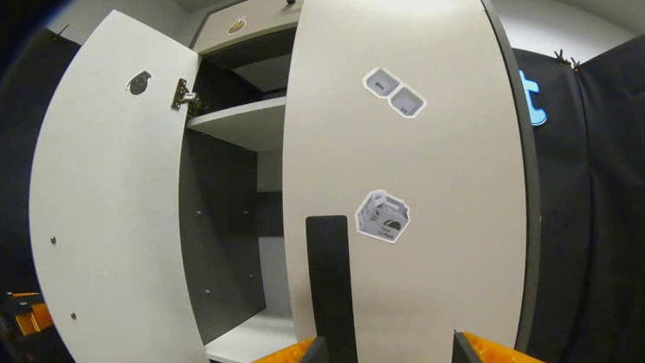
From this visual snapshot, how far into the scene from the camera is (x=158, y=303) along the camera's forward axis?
12.68 inches

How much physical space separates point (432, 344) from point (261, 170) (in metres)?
0.617

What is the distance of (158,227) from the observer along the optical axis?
36.1 cm

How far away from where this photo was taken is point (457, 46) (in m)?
0.292

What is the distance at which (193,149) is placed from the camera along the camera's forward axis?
0.466 m

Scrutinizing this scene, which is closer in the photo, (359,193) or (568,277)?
(359,193)

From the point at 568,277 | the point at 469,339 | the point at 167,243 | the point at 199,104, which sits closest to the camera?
the point at 469,339

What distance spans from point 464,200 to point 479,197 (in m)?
0.017

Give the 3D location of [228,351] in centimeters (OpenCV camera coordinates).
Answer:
(-18.7, 32.4, 38.7)

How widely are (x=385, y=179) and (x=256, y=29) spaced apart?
38.2 centimetres

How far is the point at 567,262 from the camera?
2.219 feet

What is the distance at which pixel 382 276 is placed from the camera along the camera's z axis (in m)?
0.271

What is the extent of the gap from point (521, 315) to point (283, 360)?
0.286 m

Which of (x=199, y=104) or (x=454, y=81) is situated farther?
(x=199, y=104)

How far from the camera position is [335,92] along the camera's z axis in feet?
1.034

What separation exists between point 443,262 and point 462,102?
206 mm

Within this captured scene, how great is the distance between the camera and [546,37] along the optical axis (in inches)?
34.85

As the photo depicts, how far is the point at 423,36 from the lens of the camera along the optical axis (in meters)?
0.307

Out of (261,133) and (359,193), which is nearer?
(359,193)

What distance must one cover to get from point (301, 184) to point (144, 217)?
0.796ft

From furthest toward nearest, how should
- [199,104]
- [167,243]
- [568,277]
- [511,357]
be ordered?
[568,277] → [199,104] → [167,243] → [511,357]

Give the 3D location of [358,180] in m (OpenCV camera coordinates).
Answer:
(0.038, -0.001, 0.291)

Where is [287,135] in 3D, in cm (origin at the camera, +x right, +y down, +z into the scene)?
(-4.1, -6.0, 31.7)
